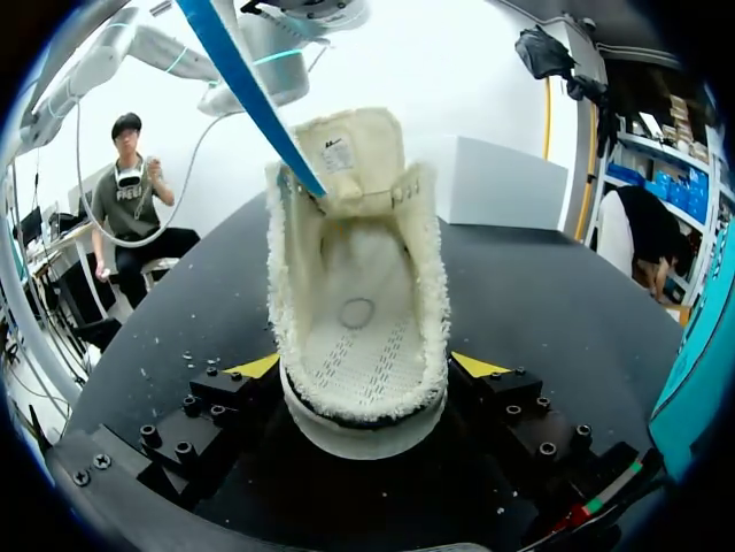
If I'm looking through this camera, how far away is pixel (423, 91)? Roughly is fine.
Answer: 48in
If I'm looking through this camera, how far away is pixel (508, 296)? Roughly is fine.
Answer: 8in
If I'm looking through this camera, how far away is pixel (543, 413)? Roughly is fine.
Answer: 2in
